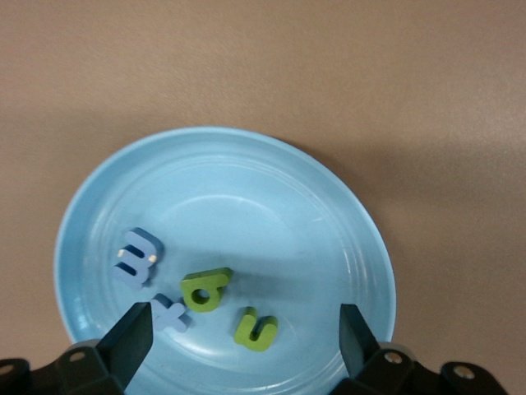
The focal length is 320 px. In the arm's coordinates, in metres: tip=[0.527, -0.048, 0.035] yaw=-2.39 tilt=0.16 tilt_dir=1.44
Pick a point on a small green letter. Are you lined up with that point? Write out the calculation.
Small green letter: pixel (209, 281)
Going straight down, the gripper lands at: (256, 288)
Gap right in the picture ≈ -0.028 m
Gap up in the picture ≈ 0.008 m
Picture right, in the arm's axes = (cos(yaw), sin(yaw)) = (cos(-2.39), sin(-2.39)) = (-0.731, -0.683)
Picture up, in the arm's axes = (-sin(yaw), cos(yaw)) = (0.683, -0.731)
Move = gap right · picture right + gap up · picture up = -0.028 · (-0.731, -0.683) + 0.008 · (0.683, -0.731) = (0.026, 0.013) m
Goal = tip + move = (0.527, -0.048) + (0.026, 0.013) = (0.553, -0.035) m
Length of the move = √(0.026² + 0.013²) = 0.029 m
Lined up (within 0.02 m)? 0.029 ≥ 0.02, so no
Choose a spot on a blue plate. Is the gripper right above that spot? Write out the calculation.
Blue plate: pixel (236, 199)
Going straight down, the gripper lands at: (256, 288)
Gap right in the picture ≈ -0.010 m
Gap up in the picture ≈ 0.058 m
Picture right, in the arm's axes = (cos(yaw), sin(yaw)) = (cos(-2.39), sin(-2.39)) = (-0.731, -0.683)
Picture up, in the arm's axes = (-sin(yaw), cos(yaw)) = (0.683, -0.731)
Move = gap right · picture right + gap up · picture up = -0.010 · (-0.731, -0.683) + 0.058 · (0.683, -0.731) = (0.047, -0.036) m
Goal = tip + move = (0.527, -0.048) + (0.047, -0.036) = (0.574, -0.084) m
Length of the move = √(0.047² + (-0.036)²) = 0.059 m
Lined up (within 0.02 m)? 0.059 ≥ 0.02, so no
